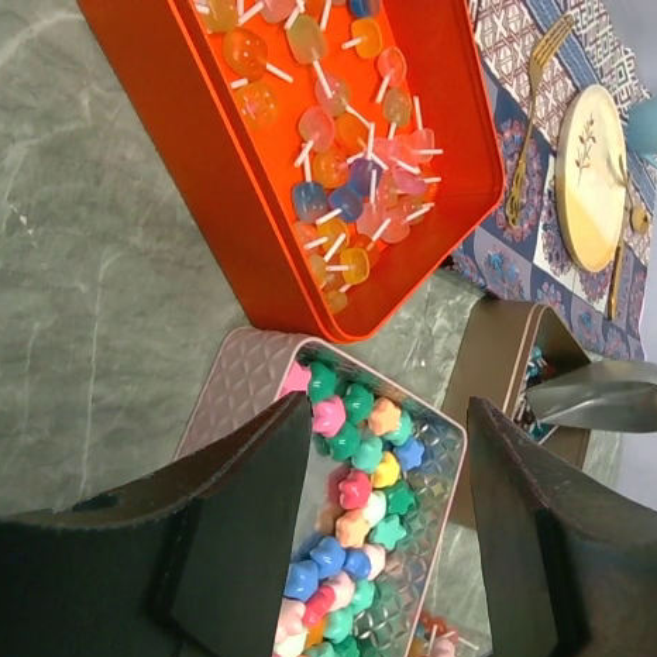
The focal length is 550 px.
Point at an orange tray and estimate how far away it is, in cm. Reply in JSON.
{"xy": [236, 175], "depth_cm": 21.4}
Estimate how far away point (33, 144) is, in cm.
19.7
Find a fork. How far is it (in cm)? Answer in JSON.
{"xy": [546, 48], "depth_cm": 51.5}
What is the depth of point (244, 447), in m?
0.101
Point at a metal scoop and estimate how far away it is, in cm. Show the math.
Location: (612, 395)
Endpoints: (618, 361), (618, 432)
Apparent span = 432 - 361 = 71 px
True span: about 7.0 cm
Depth = focal length * true span / apparent span = 550 * 7.0 / 71 = 54.2 cm
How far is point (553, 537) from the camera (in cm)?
6.3
